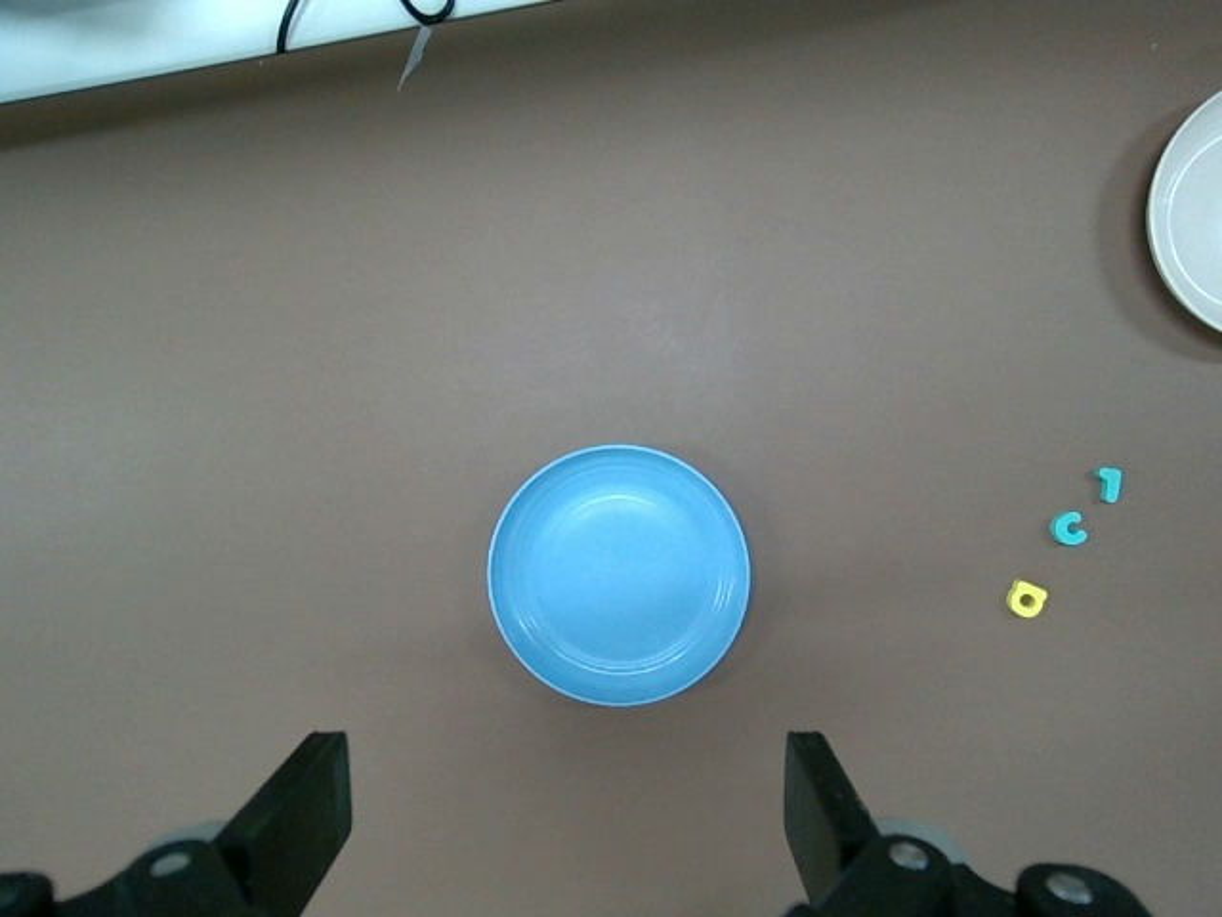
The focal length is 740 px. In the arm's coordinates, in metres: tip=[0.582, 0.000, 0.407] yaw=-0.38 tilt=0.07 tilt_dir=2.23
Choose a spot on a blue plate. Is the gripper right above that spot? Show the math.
Blue plate: pixel (617, 558)
Going straight down, the gripper lands at: (639, 520)
Error right in the image ~ -0.016 m
Error up in the image ~ -0.029 m
Image right, in the arm's axes = (cos(yaw), sin(yaw)) = (cos(-0.38), sin(-0.38)) = (0.929, -0.371)
Image up, in the arm's axes = (-sin(yaw), cos(yaw)) = (0.371, 0.929)
Move = error right * image right + error up * image up = -0.016 * (0.929, -0.371) + (-0.029) * (0.371, 0.929) = (-0.026, -0.021) m
Goal = tip + move = (0.582, 0.000) + (-0.026, -0.021) = (0.556, -0.021) m
Distance to move = sqrt((-0.026)**2 + (-0.021)**2) = 0.033 m
Lined up (within 0.02 m)? 0.033 >= 0.02, so no
